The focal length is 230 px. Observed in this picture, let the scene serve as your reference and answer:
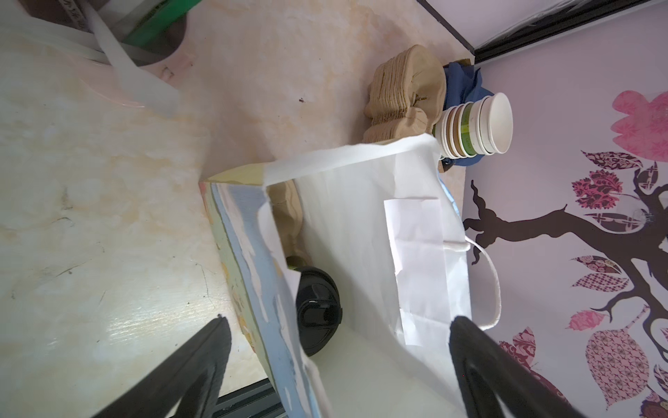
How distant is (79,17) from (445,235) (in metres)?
0.312

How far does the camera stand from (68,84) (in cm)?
22.4

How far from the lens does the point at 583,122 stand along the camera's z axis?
0.569m

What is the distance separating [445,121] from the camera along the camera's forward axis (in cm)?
40.4

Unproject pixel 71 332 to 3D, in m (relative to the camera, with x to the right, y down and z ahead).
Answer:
(-0.269, 0.126, 0.235)

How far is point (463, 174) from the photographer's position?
2.328ft

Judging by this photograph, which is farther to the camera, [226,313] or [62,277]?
[226,313]

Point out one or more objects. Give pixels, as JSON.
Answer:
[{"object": "brown cardboard carrier", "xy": [289, 217]}, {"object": "takeout coffee", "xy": [317, 307]}]

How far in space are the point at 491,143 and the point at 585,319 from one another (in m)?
0.530

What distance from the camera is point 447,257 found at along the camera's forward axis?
0.584 feet

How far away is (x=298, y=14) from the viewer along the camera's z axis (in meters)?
0.361

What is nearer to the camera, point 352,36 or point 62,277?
point 62,277

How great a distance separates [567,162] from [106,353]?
3.043 feet

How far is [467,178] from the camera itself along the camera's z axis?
0.784 metres

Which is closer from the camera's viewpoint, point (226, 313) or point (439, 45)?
point (226, 313)

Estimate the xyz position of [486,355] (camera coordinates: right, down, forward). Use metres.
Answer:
(0.047, 0.046, 0.073)

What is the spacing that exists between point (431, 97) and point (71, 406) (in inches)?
23.36

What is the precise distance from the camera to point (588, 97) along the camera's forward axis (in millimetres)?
564
